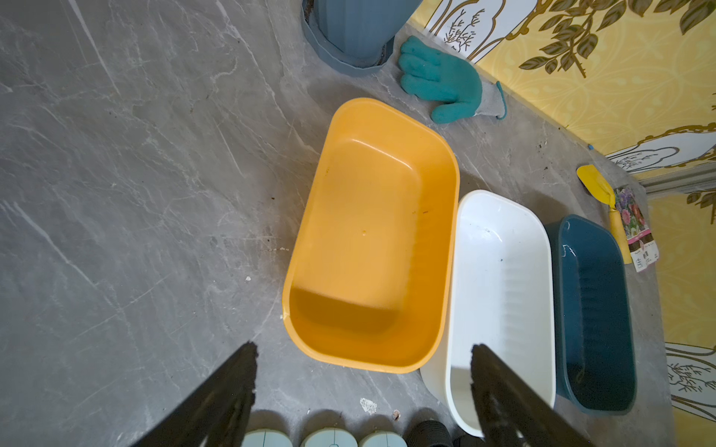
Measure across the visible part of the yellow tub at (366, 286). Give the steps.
Physical size: about 24.7 cm
Edges: (348, 366), (410, 118)
Size in the image = sqrt((410 - 348)^2 + (366 - 118)^2) = 256 px
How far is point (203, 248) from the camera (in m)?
0.240
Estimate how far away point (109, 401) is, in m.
0.196
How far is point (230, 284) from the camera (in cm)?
24.3
